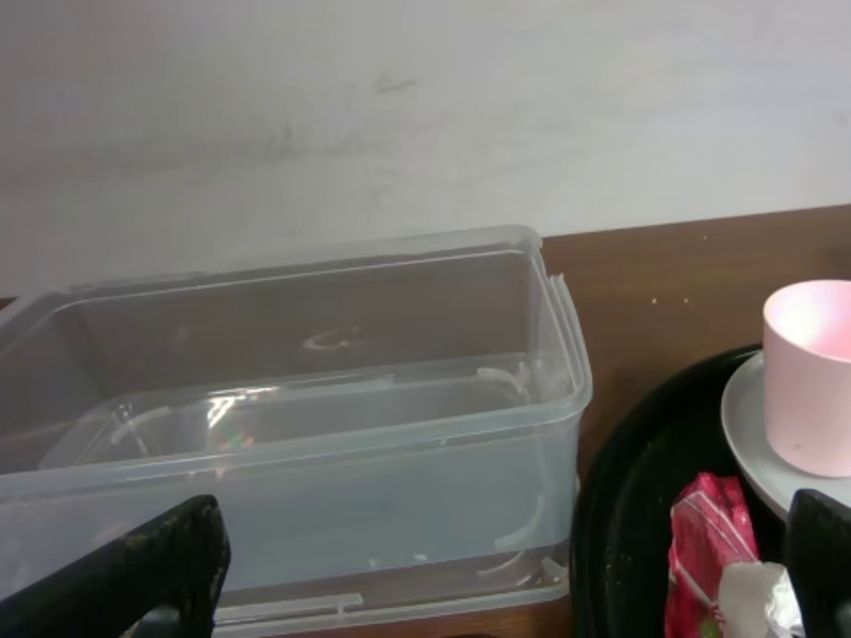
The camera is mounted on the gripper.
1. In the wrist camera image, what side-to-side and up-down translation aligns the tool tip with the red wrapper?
Move 95 millimeters to the right and 131 millimeters down.
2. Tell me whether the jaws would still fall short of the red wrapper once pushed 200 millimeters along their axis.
no
